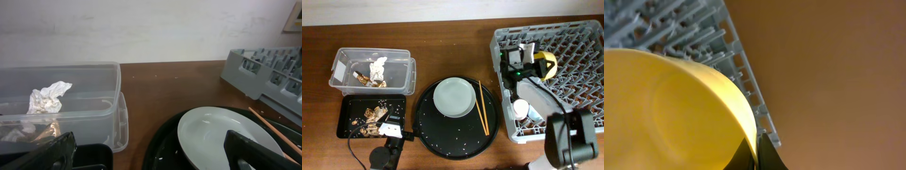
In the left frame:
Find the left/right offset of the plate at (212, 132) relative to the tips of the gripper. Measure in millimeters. 131 mm right.
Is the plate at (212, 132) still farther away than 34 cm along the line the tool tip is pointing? No.
